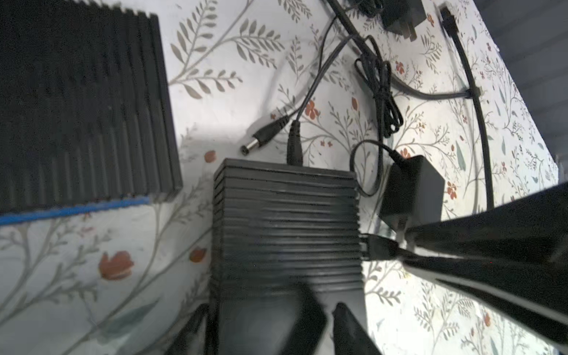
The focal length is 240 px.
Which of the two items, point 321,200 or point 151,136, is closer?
point 151,136

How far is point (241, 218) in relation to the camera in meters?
0.096

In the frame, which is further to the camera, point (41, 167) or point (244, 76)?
point (244, 76)

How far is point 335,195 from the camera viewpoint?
116 mm

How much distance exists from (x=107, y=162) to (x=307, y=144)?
0.113m

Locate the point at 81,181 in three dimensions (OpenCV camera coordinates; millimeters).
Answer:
(-61, 1, 71)

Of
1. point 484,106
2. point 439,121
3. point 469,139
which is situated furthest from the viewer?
point 484,106

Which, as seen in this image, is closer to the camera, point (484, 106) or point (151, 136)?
point (151, 136)

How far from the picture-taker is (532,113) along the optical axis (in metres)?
0.517

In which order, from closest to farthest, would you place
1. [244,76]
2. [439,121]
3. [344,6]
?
[244,76] < [344,6] < [439,121]

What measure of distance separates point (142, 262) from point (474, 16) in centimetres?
57.2

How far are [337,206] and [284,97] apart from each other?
0.257 feet

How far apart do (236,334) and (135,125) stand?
0.076m

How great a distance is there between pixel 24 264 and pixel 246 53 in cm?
13.6

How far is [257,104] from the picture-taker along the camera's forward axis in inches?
5.72

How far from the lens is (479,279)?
0.348 feet

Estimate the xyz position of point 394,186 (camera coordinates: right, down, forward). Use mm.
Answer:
(83, 6, 191)

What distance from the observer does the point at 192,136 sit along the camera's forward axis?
0.120 metres

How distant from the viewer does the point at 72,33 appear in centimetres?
7.7

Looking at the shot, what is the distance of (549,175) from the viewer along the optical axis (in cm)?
46.8

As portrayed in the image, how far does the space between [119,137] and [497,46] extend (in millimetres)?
654

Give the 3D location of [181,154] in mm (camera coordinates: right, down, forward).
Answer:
(-49, -10, 115)

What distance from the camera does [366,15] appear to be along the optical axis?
23.6 cm
